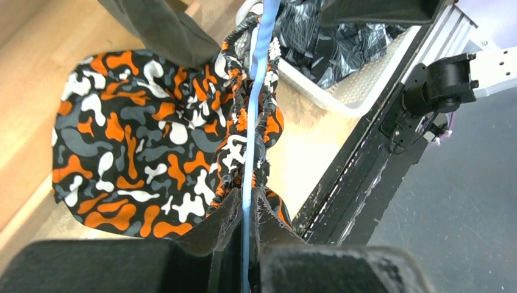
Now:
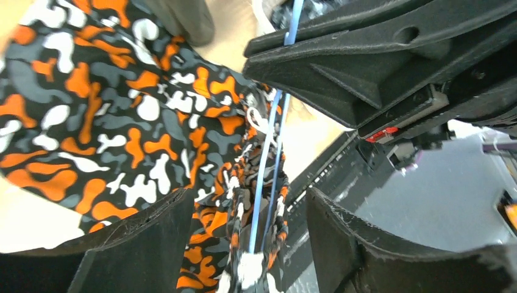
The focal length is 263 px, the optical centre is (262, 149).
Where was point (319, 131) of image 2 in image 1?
[336, 123]
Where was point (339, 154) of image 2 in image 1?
[362, 141]
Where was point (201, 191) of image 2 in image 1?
hidden
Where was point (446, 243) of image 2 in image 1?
[512, 205]
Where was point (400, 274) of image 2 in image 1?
on the gripper
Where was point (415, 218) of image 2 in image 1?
[465, 186]
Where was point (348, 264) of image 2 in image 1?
on the gripper
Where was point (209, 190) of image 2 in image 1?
hidden
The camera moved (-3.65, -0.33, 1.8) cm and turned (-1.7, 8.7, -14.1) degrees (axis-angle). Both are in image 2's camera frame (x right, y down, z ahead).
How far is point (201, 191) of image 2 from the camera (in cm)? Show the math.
In image 1: hidden, so can't triangulate
Depth ≈ 43.1 cm
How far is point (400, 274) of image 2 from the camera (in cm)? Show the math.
In image 1: it moves with the camera, so can't triangulate
Depth ≈ 4.8 cm
